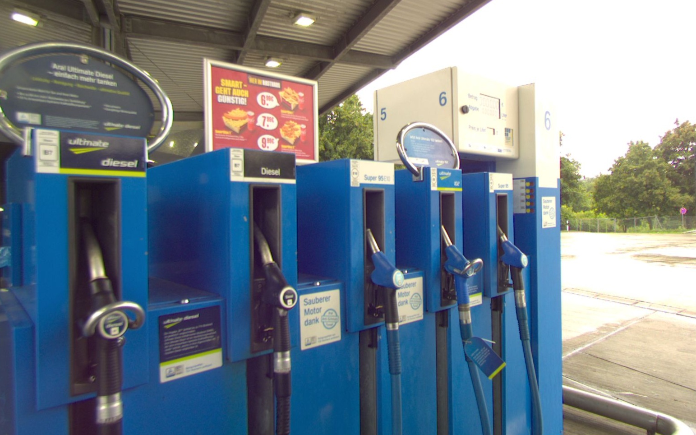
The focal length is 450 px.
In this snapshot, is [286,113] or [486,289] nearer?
[286,113]

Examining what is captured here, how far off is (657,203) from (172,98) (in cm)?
6165

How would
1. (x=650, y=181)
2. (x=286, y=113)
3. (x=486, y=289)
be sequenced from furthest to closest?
(x=650, y=181)
(x=486, y=289)
(x=286, y=113)

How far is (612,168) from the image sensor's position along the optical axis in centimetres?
5255

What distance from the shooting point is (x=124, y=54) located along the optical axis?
1.02 meters

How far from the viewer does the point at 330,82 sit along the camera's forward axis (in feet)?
5.40

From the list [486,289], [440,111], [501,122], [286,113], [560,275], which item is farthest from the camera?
[560,275]

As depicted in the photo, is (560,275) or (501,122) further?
(560,275)

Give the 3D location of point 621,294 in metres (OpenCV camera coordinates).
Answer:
(5.03, 1.36, 8.19)

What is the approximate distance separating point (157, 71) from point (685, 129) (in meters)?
62.7

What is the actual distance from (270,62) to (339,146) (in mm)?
376

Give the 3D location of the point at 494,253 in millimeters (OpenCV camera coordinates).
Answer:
(5499, 1300, 16741)

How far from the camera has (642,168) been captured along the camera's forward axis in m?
49.6

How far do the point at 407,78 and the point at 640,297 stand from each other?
7822 mm

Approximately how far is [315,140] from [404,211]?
0.43m

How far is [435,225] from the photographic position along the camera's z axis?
7.07ft

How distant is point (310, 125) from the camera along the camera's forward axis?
1.59m

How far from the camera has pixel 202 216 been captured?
215 cm

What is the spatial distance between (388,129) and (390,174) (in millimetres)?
760

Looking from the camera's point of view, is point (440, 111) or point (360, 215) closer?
point (360, 215)

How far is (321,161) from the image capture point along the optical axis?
5.17 ft

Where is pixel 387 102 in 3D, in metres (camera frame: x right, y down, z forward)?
(0.20, -0.54, 2.20)

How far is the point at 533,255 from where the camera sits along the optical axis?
16.3 meters
